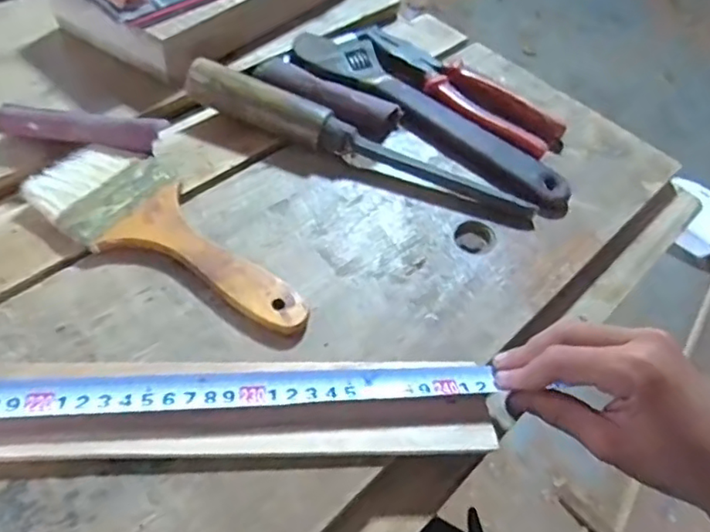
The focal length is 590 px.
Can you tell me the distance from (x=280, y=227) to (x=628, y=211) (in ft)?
0.801

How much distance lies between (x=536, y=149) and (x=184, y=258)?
0.258 m

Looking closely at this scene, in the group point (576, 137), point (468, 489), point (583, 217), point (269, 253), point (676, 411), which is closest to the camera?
point (676, 411)

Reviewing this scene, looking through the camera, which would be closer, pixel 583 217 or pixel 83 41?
pixel 583 217

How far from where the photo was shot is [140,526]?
0.265m

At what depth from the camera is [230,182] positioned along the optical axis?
0.389 meters

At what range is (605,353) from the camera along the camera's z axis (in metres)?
0.273

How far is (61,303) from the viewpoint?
0.326 meters

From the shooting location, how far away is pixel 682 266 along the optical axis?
59.98 inches

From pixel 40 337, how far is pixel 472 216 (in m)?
0.270

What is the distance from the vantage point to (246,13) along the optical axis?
458mm

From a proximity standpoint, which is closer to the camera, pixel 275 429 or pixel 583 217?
pixel 275 429

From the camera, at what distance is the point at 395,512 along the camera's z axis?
0.298 meters

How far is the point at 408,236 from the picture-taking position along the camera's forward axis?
38.1 centimetres

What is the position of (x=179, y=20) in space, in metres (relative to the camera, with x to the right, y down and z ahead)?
(-0.129, -0.181, 0.428)

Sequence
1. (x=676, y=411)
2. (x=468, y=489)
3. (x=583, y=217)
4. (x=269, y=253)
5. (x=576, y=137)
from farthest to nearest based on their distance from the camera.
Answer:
(x=468, y=489) → (x=576, y=137) → (x=583, y=217) → (x=269, y=253) → (x=676, y=411)

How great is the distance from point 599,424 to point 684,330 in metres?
1.465

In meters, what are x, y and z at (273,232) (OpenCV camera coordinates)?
(-0.051, -0.021, 0.371)

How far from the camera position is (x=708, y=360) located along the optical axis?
1.433 m

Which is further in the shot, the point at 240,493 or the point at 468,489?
the point at 468,489

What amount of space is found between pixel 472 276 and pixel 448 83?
0.563 ft

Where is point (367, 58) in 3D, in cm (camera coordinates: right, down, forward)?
(1.0, -16.7, 46.9)

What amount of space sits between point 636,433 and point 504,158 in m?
0.214
